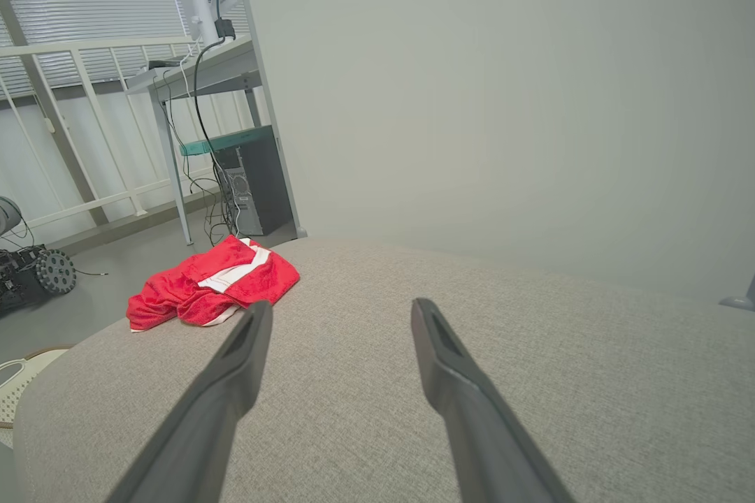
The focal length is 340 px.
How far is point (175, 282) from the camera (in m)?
0.443
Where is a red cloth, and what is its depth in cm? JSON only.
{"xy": [240, 274], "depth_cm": 41.8}
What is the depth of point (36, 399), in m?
0.363
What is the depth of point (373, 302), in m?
0.361
